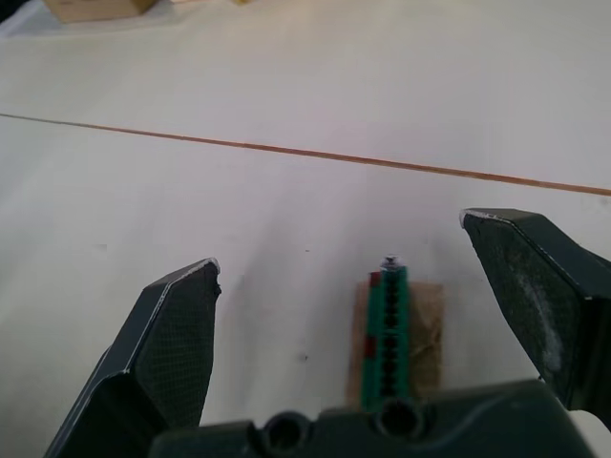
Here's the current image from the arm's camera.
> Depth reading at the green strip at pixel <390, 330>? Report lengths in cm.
approximately 10.1 centimetres
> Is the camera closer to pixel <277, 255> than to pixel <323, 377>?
no
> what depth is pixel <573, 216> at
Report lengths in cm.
approximately 12.2 centimetres
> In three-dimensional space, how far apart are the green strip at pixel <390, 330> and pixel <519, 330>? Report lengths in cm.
approximately 3.2 centimetres
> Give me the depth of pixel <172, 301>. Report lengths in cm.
approximately 7.6 centimetres
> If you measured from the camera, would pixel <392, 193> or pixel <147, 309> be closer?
pixel <147, 309>
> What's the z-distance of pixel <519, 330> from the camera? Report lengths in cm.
approximately 7.8 centimetres
